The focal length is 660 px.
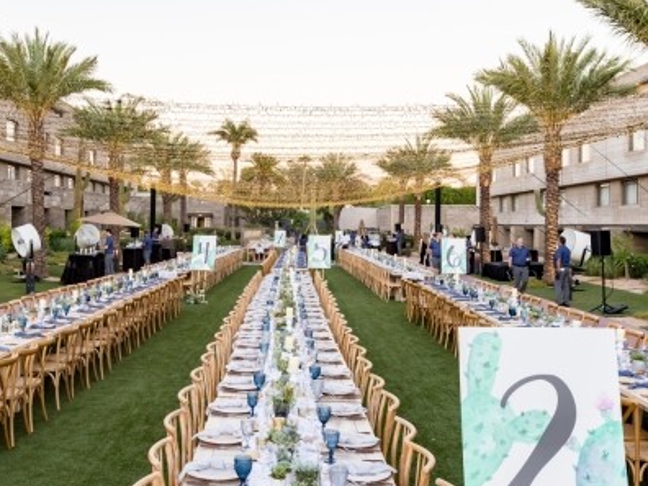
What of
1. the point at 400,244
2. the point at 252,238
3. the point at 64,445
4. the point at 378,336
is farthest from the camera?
the point at 252,238

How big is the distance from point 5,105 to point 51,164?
9.83 m

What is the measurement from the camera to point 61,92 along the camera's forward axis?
2175 centimetres

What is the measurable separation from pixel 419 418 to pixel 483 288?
21.3 feet

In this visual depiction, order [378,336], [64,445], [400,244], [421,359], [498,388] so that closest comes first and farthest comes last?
[498,388], [64,445], [421,359], [378,336], [400,244]

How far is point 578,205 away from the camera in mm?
35980

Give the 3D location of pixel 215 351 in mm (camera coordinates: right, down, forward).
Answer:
(-1201, 1188, 7212)

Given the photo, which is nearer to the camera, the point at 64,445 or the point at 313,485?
the point at 313,485

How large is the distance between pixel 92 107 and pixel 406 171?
19.0m

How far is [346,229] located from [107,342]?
61200mm

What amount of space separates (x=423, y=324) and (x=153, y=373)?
705 cm

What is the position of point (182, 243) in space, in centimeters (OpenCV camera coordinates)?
(-811, 0, 3740)

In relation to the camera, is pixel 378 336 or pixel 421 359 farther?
pixel 378 336

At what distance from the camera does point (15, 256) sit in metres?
32.6

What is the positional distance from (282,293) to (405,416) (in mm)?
3675

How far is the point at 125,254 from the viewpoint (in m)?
25.4

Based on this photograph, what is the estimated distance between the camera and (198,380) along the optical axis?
18.9ft

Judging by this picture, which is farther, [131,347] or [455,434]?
[131,347]

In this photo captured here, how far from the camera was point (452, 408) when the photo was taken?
8.50 m

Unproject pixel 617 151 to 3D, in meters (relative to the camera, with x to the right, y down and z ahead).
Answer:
(13.42, -4.20, 31.75)

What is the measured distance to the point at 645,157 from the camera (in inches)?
1162

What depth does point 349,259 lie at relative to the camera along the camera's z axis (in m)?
31.3

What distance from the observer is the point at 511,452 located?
2.82 metres
